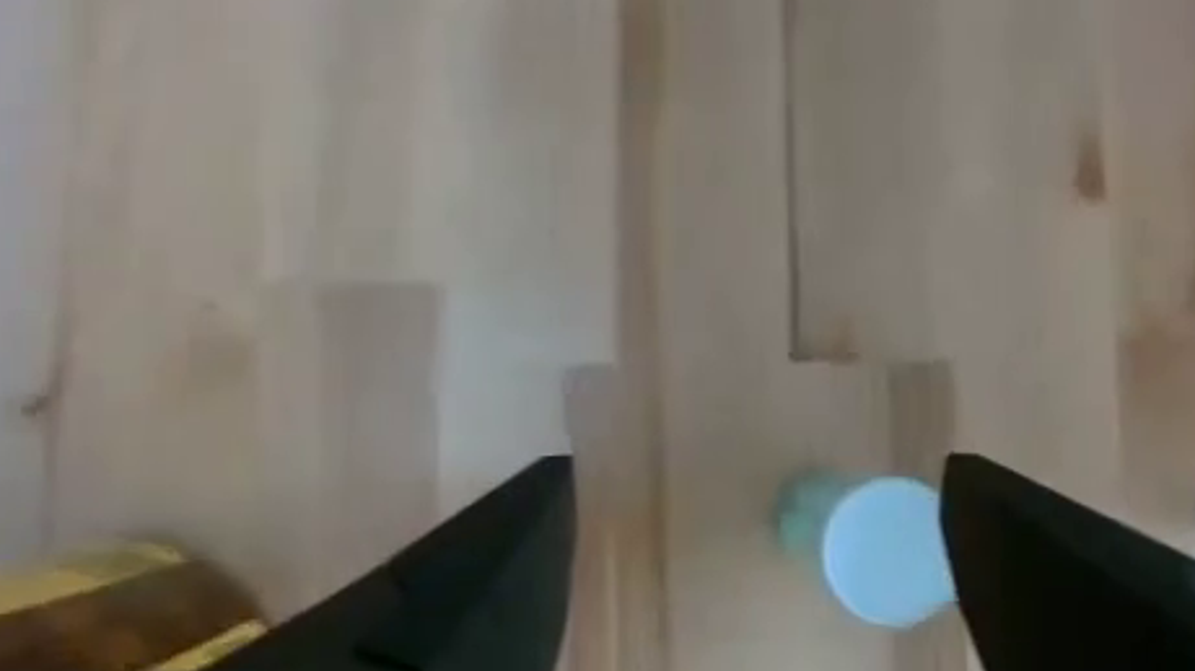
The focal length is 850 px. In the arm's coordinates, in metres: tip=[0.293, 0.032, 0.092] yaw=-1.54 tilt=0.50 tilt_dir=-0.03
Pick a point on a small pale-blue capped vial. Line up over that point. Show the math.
Small pale-blue capped vial: pixel (867, 540)
Going straight down, the gripper lands at: (728, 493)
Gap right in the image ≈ 0.021 m
Gap up in the image ≈ -0.008 m
Image right, in the arm's axes = (cos(yaw), sin(yaw)) = (cos(-1.54), sin(-1.54)) = (0.031, -1.000)
Image up, in the arm's axes = (-sin(yaw), cos(yaw)) = (1.000, 0.031)
Move = gap right × image right + gap up × image up = 0.021 × (0.031, -1.000) + (-0.008) × (1.000, 0.031) = (-0.007, -0.021) m
New position = tip + move = (0.293, 0.032) + (-0.007, -0.021) = (0.286, 0.011) m
Distance to move = √((-0.007)² + (-0.021)²) = 0.022 m
Already lined up (within 0.02 m)? 0.022 ≥ 0.02, so no
